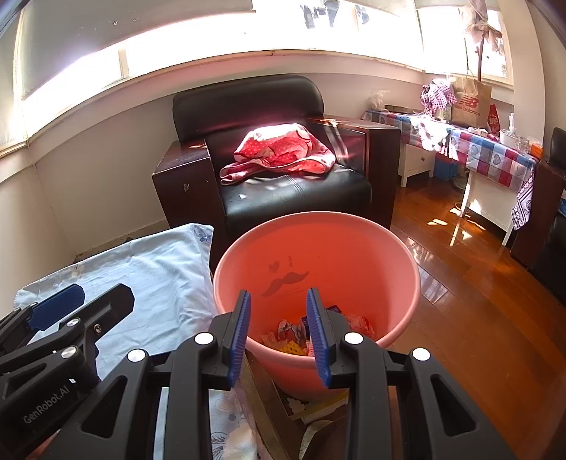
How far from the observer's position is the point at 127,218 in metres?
1.213

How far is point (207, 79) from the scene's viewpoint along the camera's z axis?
989 mm

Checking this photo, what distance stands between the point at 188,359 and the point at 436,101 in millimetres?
1731

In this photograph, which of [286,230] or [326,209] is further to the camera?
[326,209]

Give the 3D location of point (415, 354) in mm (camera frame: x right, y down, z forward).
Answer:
(47, 44, 63)

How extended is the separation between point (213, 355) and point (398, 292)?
23.3cm

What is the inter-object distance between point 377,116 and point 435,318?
1401 millimetres

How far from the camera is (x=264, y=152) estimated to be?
35.38 inches

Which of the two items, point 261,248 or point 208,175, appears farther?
point 208,175

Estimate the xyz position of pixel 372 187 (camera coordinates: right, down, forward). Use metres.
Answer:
(0.351, -0.165, 0.840)

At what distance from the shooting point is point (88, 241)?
112.9 centimetres

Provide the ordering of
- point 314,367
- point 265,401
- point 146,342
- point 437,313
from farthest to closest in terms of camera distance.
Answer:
1. point 437,313
2. point 265,401
3. point 146,342
4. point 314,367

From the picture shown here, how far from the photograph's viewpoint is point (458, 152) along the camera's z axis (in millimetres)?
952

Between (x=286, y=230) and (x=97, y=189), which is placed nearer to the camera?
(x=286, y=230)

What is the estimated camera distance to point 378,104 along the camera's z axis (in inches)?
58.00

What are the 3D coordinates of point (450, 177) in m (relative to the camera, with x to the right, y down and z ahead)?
(1.441, -0.463, 1.548)

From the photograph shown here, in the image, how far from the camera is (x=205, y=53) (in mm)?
953

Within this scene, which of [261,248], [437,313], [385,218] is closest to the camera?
[261,248]

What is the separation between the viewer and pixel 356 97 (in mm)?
1437

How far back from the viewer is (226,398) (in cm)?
15.6

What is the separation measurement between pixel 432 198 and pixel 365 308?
141.6cm

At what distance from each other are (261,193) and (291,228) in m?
0.467

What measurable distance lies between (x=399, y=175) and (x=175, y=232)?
1622 mm
